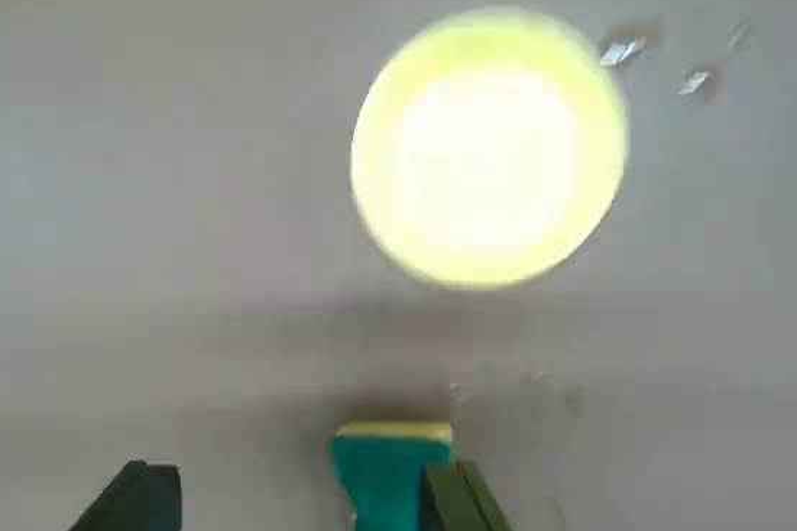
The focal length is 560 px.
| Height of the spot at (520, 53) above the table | 2.8 cm. |
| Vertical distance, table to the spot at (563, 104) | 1.8 cm. |
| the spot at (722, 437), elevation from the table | 0.0 cm. |
